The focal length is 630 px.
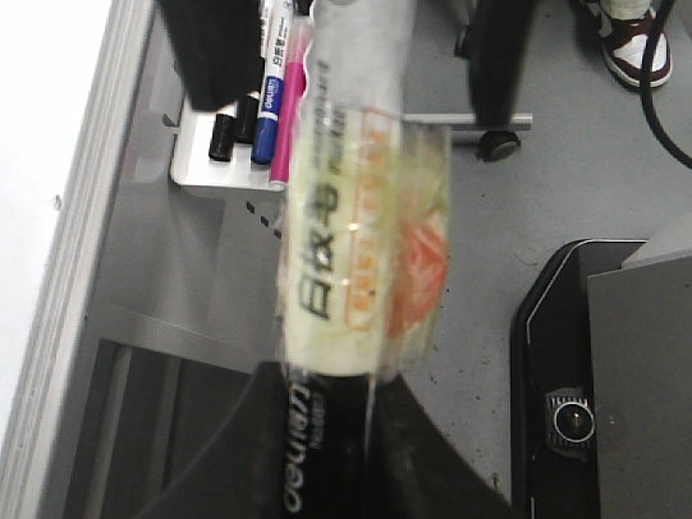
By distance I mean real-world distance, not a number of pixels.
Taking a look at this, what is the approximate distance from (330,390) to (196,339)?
375mm

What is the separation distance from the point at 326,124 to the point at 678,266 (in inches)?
25.16

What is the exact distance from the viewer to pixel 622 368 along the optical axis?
0.737 metres

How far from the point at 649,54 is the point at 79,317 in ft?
1.056

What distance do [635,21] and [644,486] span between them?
2.458ft

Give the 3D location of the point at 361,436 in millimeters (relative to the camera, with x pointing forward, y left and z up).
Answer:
(104, -2, -29)

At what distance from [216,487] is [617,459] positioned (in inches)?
30.14

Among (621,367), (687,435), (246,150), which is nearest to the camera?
(246,150)

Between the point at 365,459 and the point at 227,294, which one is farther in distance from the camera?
the point at 227,294

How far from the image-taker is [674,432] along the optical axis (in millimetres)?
628

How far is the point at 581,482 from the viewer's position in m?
0.835

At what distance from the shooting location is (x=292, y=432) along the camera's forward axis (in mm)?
103

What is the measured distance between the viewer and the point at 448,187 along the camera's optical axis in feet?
0.377

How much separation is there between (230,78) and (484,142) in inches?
42.39

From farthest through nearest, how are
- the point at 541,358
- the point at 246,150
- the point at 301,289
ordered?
the point at 541,358 > the point at 246,150 > the point at 301,289

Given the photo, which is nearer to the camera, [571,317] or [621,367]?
[621,367]

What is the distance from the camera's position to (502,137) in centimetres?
109.0

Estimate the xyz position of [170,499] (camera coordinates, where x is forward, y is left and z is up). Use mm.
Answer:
(73, 20, -27)

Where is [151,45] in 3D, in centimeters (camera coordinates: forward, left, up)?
(29.6, 9.3, 10.2)

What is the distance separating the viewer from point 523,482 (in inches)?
34.86

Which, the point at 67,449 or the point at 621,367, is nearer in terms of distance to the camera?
the point at 67,449

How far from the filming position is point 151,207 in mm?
400

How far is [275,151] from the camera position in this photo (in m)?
0.428
